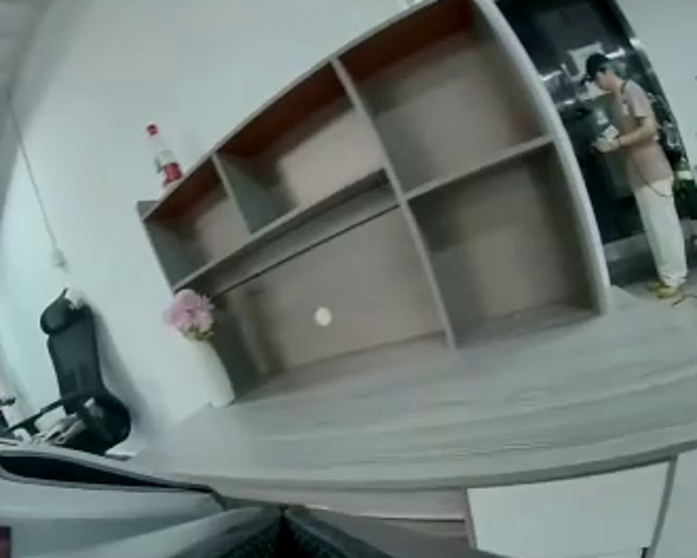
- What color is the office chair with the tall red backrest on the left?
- The office chair on the left is black, not red.
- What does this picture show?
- A tilted view of a desk with an empty shelf unit, a vase of pink flowers and a bottle on top, with a black office chair on the left and a person in a cap standing on the right.
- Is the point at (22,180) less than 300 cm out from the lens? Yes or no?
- Yes
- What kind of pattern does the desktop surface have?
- Grey wood grain
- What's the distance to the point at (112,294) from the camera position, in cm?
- ~114.0 cm
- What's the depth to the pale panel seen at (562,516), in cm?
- ~24.1 cm
